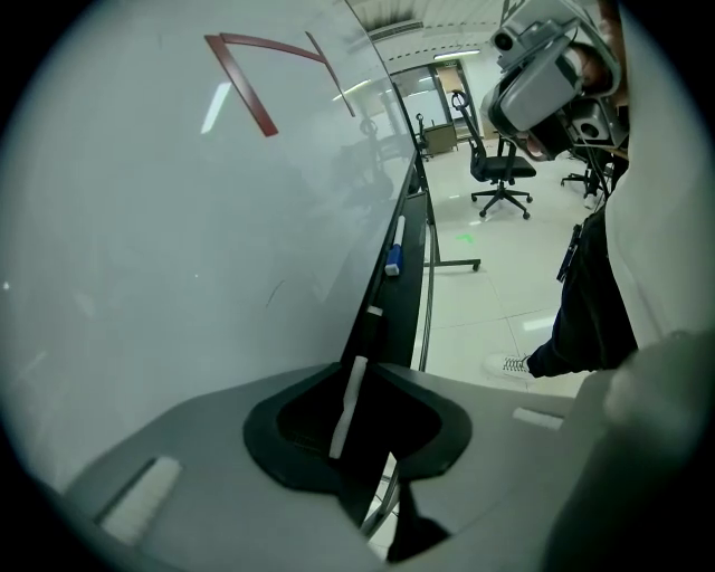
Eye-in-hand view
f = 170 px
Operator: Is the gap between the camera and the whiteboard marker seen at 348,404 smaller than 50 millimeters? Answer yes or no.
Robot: No
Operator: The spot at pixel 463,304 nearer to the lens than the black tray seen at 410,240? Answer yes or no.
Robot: No
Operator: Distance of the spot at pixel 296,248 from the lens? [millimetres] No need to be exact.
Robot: 86
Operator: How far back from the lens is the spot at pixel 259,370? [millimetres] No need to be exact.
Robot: 63
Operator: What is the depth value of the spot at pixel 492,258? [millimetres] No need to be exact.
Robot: 1091
